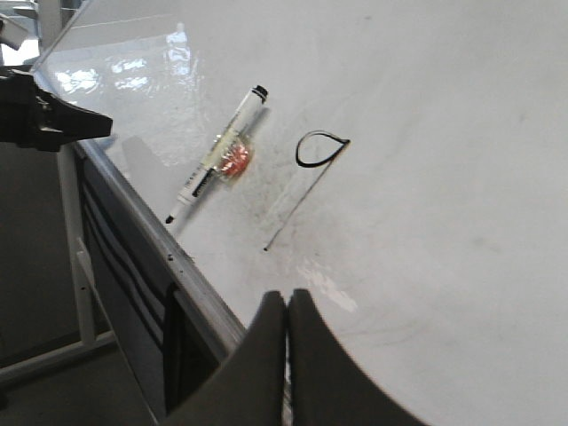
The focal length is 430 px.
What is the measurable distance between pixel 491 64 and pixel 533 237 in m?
0.119

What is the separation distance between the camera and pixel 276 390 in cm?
6.9

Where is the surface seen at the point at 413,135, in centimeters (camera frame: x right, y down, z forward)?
(8.2, -4.5, 28.6)

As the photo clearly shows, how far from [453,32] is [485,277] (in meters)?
0.176

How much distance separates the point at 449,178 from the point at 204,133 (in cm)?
24.9

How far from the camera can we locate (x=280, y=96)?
383 mm

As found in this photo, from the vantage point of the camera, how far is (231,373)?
7.4cm

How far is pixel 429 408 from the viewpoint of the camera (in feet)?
0.700

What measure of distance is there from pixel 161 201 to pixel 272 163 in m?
0.129

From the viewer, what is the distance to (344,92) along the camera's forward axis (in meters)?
0.339

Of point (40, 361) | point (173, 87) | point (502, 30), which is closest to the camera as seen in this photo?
point (502, 30)

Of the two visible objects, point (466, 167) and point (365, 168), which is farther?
point (365, 168)

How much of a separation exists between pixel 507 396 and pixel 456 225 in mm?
88

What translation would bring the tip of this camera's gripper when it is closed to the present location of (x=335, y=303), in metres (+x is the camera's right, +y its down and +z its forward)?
(0.029, 0.029, 0.149)

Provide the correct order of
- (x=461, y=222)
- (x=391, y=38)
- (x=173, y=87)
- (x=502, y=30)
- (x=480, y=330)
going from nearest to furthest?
(x=480, y=330) → (x=461, y=222) → (x=502, y=30) → (x=391, y=38) → (x=173, y=87)

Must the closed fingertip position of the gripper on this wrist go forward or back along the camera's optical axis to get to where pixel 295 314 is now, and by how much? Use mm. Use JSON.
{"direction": "back", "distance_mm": 22}

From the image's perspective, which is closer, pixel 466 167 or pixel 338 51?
pixel 466 167

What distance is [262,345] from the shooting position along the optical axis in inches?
3.27

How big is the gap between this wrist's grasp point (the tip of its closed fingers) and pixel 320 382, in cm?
4.6

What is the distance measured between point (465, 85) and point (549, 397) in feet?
0.601

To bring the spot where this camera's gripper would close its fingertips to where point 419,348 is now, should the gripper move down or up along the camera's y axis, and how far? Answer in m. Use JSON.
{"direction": "down", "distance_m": 0.043}

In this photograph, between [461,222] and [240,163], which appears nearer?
[461,222]

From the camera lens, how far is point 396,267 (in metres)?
0.254

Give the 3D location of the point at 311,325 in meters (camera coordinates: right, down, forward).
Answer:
(0.005, 0.025, 0.091)

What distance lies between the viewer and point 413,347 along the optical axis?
0.754 feet

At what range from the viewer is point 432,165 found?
0.268 m

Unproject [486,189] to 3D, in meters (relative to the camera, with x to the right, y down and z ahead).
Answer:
(0.111, -0.008, 0.243)
